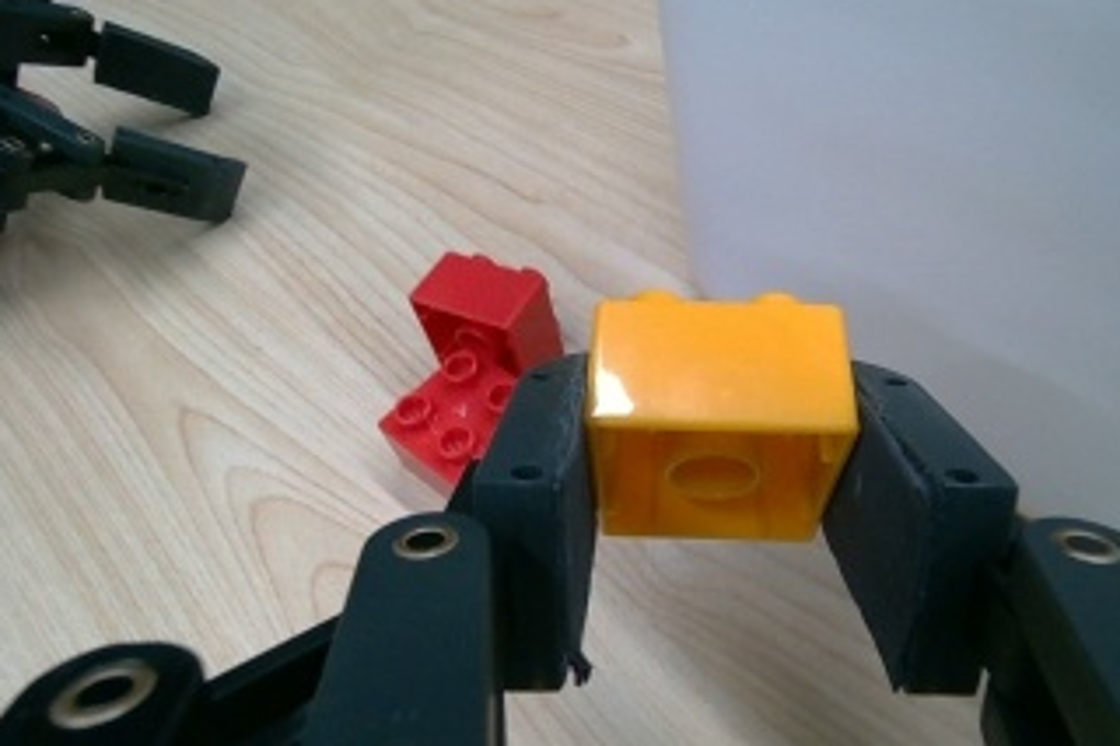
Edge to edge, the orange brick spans 3.0 cm.
